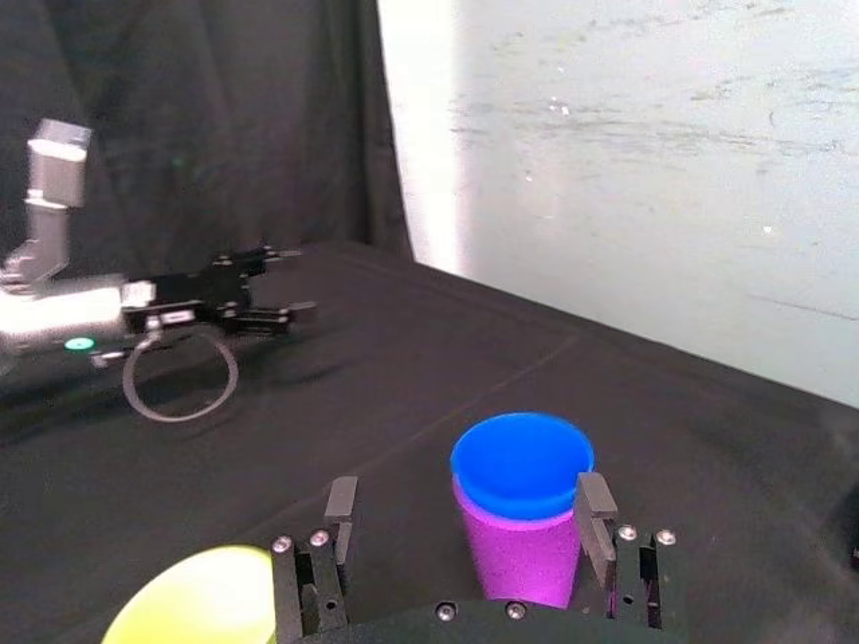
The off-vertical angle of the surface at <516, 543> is 8°.
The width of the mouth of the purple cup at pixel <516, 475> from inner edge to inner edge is 0.06 m.
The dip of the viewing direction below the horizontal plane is 25°.
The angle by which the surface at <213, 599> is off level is 75°.
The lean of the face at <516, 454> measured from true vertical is 10°.
